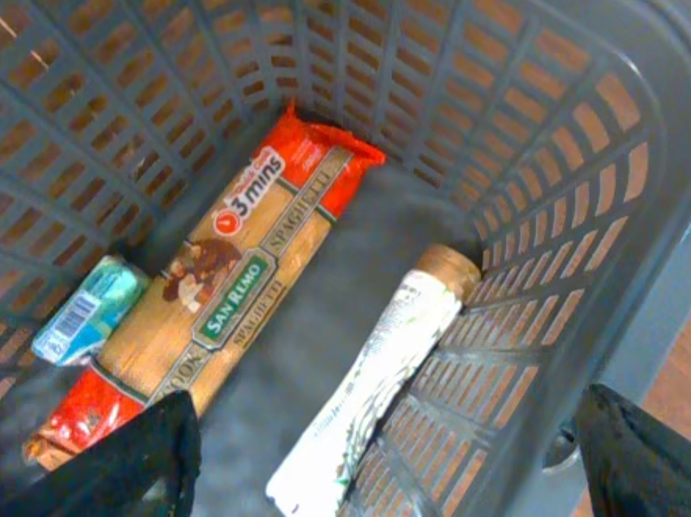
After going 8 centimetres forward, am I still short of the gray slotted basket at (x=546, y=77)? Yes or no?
Yes
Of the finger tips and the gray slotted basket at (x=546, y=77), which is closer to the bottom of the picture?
The finger tips
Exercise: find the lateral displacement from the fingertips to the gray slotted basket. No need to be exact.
Right: 7 centimetres
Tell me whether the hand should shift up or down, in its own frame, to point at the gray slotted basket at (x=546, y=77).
Up
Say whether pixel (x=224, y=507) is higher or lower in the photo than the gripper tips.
Lower
